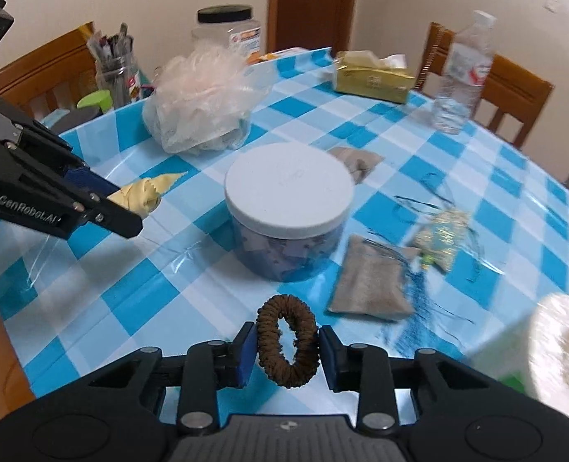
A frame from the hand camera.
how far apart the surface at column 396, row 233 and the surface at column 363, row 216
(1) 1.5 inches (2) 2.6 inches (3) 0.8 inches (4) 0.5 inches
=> (1) 1.5 inches
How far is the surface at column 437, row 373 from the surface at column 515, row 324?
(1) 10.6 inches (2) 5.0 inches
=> (2) 5.0 inches
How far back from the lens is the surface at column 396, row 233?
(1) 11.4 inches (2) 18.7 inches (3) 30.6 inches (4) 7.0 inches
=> (1) 11.4 inches
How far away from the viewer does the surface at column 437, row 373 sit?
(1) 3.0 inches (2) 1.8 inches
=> (1) 3.0 inches
